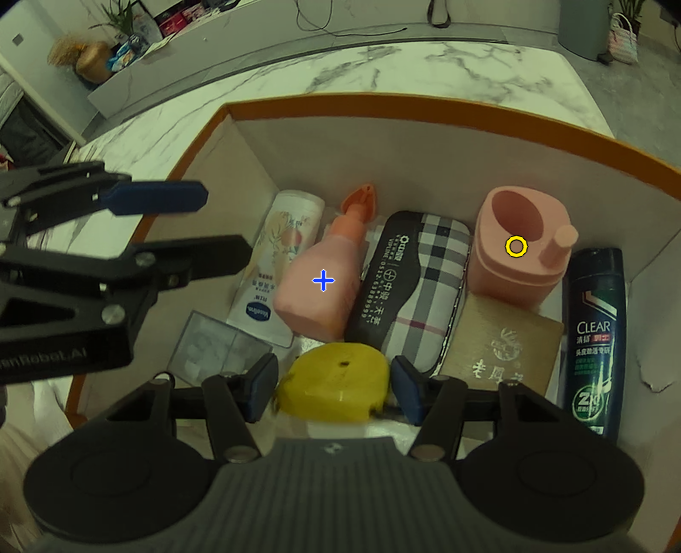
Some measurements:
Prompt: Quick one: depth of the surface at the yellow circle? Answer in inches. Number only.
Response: 5.6

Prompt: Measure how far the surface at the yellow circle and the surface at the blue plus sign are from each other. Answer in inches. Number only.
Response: 4.5

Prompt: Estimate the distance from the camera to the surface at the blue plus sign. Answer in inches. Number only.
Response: 7.8

